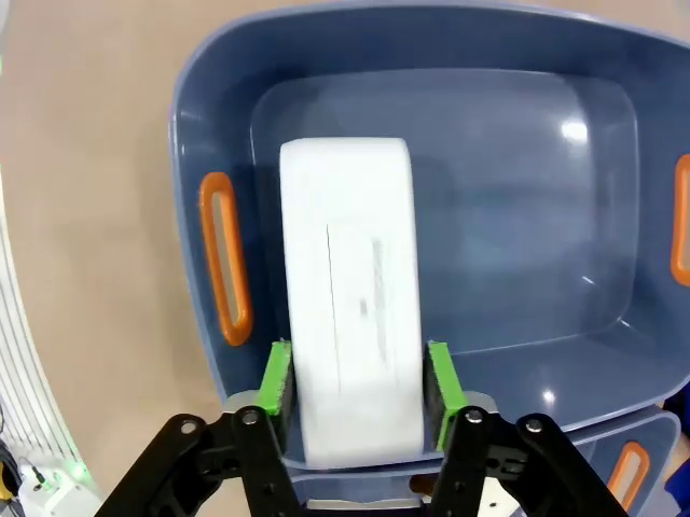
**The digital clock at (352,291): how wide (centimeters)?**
approximately 4.5 cm

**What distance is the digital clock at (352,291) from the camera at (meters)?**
approximately 0.131 m

